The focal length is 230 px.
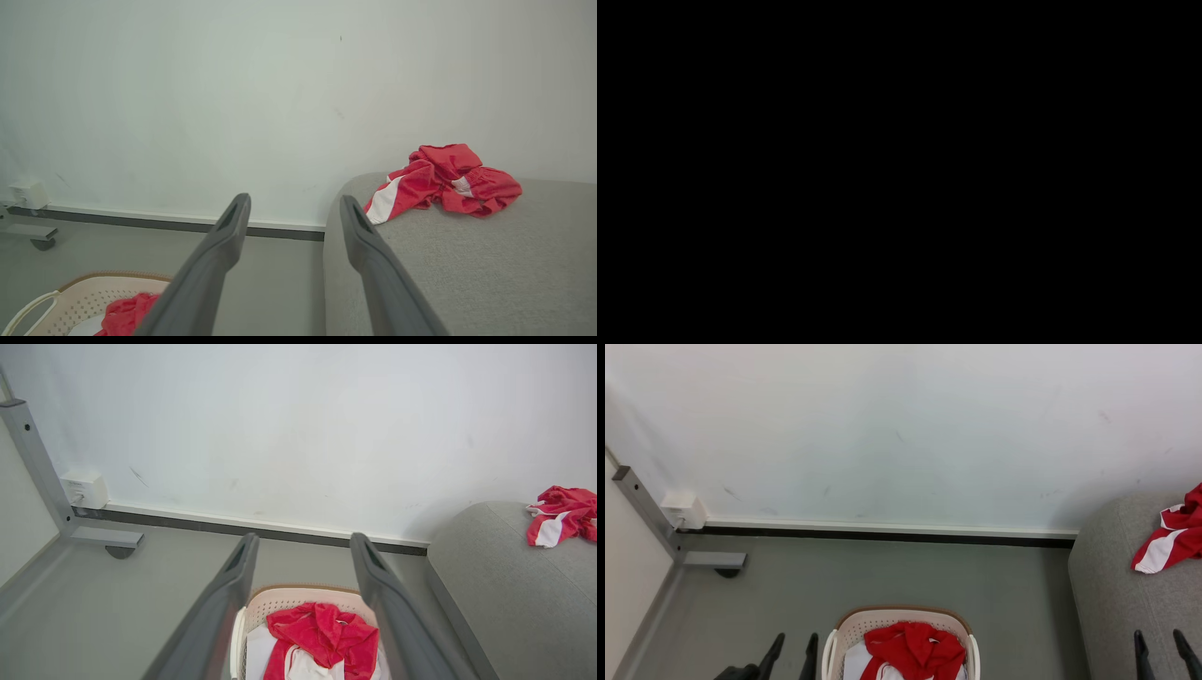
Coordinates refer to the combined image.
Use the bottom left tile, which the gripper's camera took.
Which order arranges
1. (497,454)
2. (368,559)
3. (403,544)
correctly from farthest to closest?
1. (403,544)
2. (497,454)
3. (368,559)

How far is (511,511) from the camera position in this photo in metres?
0.542

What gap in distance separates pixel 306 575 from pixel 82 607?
1.842 feet

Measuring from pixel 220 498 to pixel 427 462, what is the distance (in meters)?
0.625

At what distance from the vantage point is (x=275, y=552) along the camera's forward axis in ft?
2.494

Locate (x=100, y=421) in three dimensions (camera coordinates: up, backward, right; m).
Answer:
(0.250, -0.544, -0.494)

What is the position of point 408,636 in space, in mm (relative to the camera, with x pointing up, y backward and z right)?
(-31, -60, 29)

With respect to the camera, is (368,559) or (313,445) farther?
(313,445)

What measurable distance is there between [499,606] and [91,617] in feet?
2.934

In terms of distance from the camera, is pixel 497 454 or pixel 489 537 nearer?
pixel 489 537

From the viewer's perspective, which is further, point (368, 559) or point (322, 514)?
point (322, 514)

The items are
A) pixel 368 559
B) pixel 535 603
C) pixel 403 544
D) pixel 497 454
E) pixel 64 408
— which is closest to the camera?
pixel 368 559

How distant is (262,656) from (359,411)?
59.4 centimetres

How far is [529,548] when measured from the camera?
0.455 metres

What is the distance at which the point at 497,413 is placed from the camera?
57.7 cm

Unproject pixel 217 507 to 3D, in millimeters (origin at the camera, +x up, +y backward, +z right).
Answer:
(47, -717, -258)

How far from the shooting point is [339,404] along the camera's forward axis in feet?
1.816

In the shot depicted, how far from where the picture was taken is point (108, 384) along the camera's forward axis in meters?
0.498

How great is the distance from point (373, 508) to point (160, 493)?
0.667 metres

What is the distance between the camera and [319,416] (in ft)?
1.862

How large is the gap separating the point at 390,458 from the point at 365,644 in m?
0.487

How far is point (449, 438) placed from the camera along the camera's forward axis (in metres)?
0.616

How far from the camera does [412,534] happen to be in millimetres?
834
